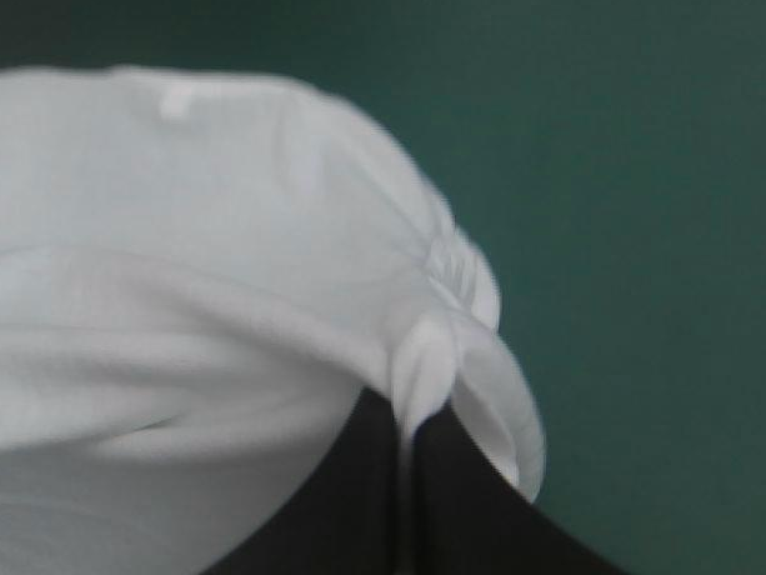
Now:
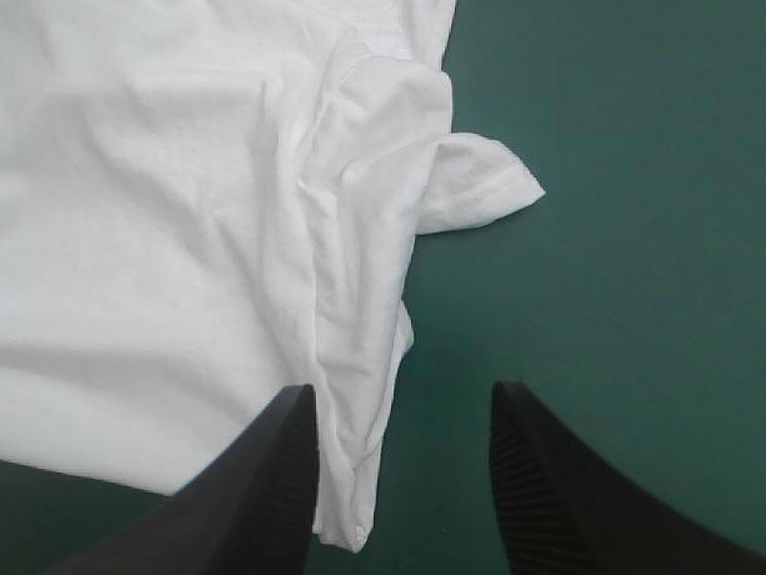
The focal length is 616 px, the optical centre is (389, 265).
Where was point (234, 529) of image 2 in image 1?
on the gripper
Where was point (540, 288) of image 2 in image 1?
out of view
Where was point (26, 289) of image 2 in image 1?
out of view
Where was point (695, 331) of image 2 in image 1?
out of view
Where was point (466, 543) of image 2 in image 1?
out of view
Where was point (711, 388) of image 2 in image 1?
out of view
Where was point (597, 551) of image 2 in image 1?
on the gripper
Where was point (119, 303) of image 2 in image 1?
out of view
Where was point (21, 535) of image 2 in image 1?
out of view
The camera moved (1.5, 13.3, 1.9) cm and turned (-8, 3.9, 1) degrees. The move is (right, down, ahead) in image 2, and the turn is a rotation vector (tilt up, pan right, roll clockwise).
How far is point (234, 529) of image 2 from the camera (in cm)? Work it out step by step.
In image 1: it moves with the camera, so can't triangulate
Depth ~ 7.2 cm
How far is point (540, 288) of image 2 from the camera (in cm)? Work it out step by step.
In image 1: out of view, so can't triangulate
Depth ~ 30.0 cm
